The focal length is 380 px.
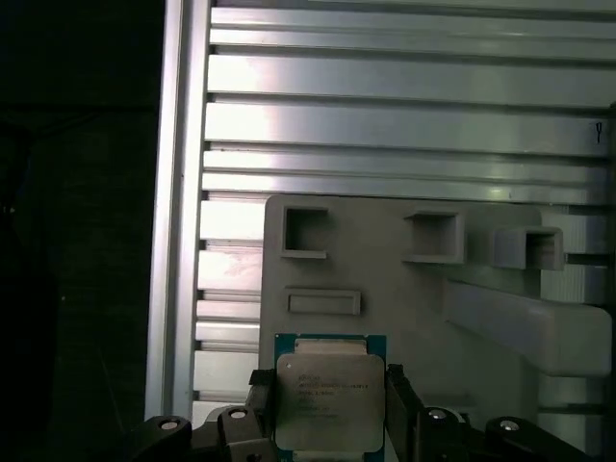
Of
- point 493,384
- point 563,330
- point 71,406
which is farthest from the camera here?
point 71,406

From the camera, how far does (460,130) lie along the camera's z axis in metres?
0.308

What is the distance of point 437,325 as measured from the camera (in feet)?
0.969

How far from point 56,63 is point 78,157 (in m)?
0.291

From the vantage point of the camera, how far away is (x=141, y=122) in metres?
1.137

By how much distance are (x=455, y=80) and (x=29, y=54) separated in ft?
4.372

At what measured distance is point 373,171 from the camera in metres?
0.307

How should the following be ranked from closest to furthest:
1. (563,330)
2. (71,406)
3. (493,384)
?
1. (563,330)
2. (493,384)
3. (71,406)

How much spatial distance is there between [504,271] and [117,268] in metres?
1.104

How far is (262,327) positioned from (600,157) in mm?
304

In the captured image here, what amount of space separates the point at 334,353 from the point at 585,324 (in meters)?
0.105

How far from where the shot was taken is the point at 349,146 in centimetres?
30.8

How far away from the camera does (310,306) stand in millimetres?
287

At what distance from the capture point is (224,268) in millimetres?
305

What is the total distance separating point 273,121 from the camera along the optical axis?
30.9cm

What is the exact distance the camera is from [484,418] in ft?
0.962

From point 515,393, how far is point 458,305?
9.3cm

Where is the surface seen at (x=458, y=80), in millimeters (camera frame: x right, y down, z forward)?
(124, -126, 309)

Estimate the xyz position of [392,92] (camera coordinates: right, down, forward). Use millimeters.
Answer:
(70, -115, 309)

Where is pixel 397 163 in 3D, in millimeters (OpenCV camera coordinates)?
(74, -58, 308)

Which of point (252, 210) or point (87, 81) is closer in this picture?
point (252, 210)

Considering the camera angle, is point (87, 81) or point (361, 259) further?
point (87, 81)

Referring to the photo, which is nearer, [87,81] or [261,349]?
[261,349]
